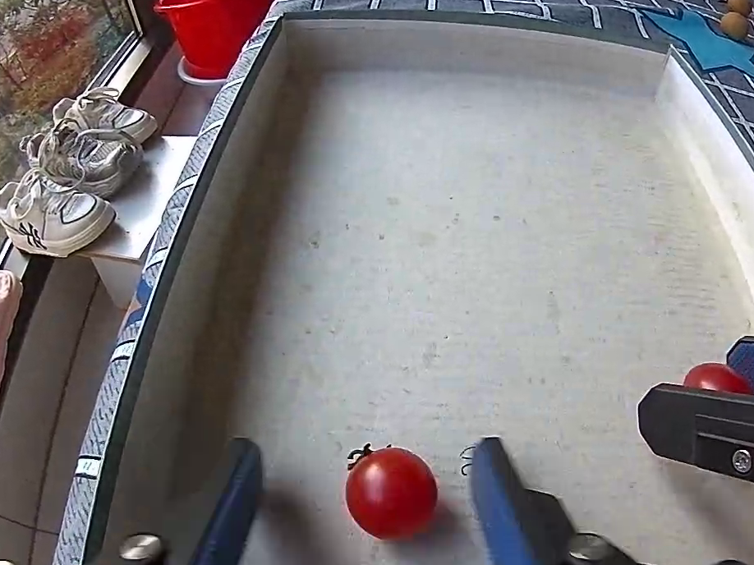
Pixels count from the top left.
For a two-finger grasp, how wide is the red cherry tomato near (390, 482)? Report lengths in cm. Answer: ~2.1 cm
How far into the scene is the red bucket near (212, 19), counting from the camera? Report lengths in cm. Answer: ~95.8 cm
What's the spatial distance between the red cherry tomato near (390, 482) and the red bucket near (212, 19)? Report lengths in cm. Answer: ~116.0 cm
